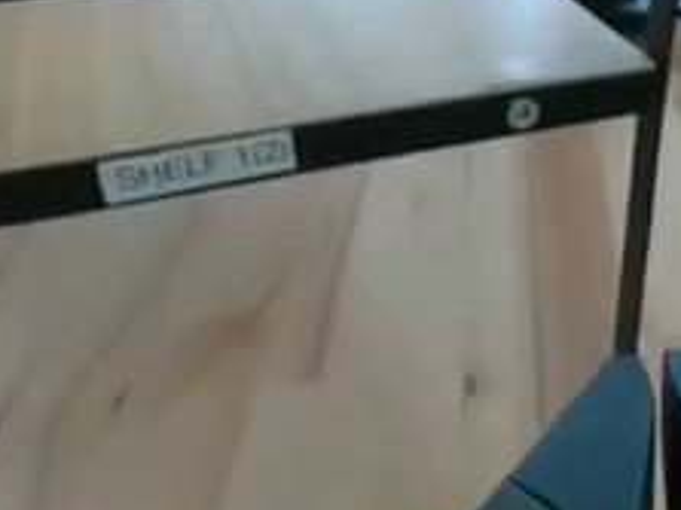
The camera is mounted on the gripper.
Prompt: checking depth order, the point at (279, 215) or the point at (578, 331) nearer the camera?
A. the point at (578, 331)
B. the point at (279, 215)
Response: A

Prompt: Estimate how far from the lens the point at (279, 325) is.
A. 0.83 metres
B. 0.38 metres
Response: B

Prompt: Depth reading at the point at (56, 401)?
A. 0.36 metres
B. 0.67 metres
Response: A

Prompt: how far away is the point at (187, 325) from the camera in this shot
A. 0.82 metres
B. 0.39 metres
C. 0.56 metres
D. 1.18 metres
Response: B

